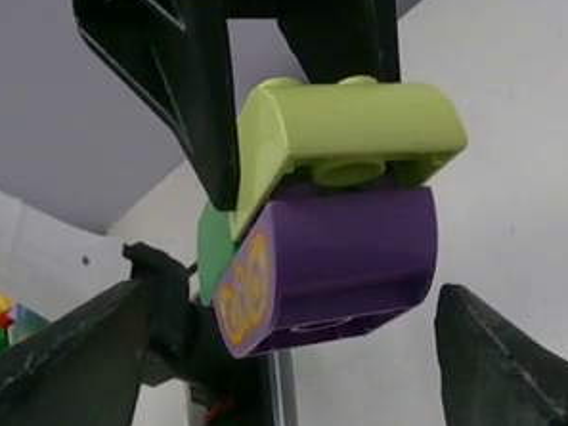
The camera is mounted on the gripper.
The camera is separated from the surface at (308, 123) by five inches.
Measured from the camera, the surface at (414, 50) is twenty-six inches away.
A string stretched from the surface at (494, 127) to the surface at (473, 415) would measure eighteen inches.
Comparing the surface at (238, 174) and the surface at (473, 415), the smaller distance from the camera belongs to the surface at (473, 415).
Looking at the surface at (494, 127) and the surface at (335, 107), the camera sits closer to the surface at (335, 107).
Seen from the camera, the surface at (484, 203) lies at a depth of twenty inches.
